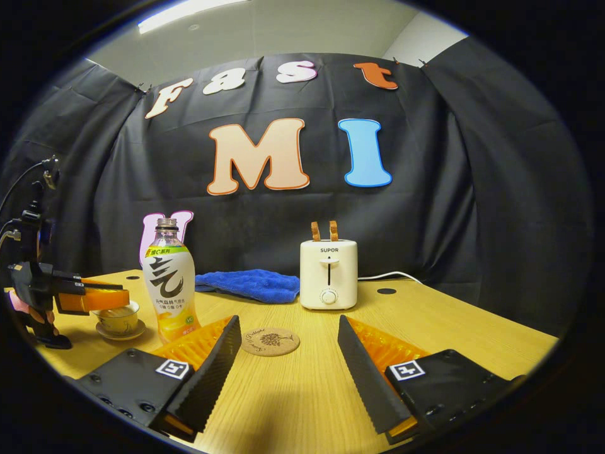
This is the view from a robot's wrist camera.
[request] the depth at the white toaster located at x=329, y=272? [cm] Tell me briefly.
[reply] Looks like 41.3 centimetres.
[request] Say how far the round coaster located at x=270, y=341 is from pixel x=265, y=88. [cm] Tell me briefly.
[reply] About 110.7 centimetres, straight-line.
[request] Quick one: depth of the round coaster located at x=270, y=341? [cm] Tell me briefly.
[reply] The round coaster located at x=270, y=341 sits about 27.3 centimetres away.
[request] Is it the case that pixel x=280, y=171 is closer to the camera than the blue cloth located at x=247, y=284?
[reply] no
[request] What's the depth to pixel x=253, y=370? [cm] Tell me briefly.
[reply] Roughly 19.2 centimetres from the viewpoint.
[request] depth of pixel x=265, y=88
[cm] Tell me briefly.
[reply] Pixel x=265, y=88 sits about 76.7 centimetres away.
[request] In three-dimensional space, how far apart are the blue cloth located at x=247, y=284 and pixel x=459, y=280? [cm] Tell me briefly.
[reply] About 92.5 centimetres, straight-line.
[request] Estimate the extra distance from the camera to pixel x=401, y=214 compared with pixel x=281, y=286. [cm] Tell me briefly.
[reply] 19.0 centimetres farther.
